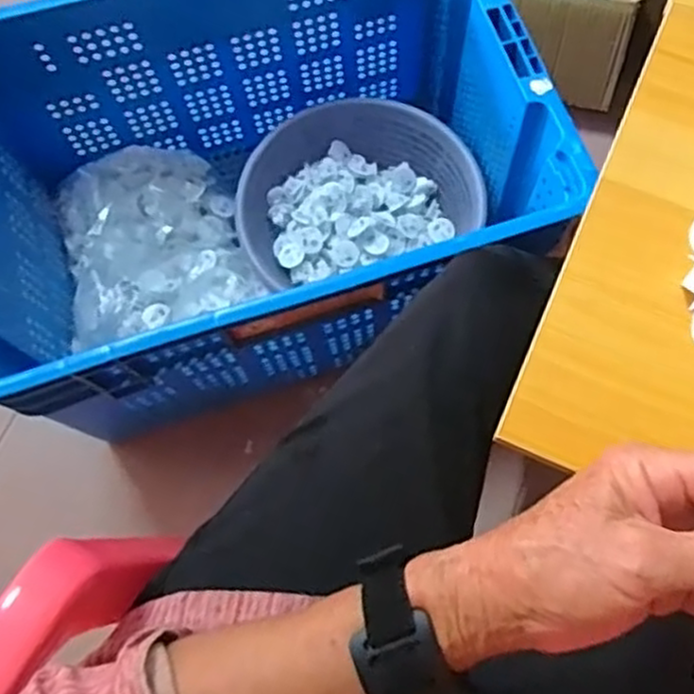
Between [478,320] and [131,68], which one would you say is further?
[131,68]

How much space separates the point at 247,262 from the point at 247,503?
18.70 inches

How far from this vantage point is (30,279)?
0.795 m

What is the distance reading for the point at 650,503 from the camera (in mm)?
291

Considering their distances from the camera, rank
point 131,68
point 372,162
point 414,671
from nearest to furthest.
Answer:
point 414,671 → point 131,68 → point 372,162

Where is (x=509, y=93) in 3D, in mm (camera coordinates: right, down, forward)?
(164, -257, 715)

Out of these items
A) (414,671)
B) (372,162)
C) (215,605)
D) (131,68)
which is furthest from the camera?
(372,162)

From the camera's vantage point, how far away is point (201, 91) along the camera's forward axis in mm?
920

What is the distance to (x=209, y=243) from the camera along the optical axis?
3.100 ft

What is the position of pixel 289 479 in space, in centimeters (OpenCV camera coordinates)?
(-3.5, 8.3, 49.2)

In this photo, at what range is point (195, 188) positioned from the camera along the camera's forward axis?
95.1 cm

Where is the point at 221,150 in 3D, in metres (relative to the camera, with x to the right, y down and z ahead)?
(-0.170, -0.275, 1.028)

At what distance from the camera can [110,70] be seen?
835 millimetres

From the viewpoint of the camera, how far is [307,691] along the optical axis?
0.322 m

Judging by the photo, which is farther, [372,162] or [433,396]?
[372,162]

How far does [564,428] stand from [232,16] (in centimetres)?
66.0

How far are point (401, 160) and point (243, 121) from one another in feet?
0.710

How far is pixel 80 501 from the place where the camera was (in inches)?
42.08

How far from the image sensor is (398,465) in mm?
499

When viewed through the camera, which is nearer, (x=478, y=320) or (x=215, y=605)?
(x=215, y=605)

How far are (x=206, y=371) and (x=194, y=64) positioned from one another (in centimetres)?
36.8

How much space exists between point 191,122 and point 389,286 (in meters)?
0.423

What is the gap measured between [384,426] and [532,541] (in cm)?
21.6
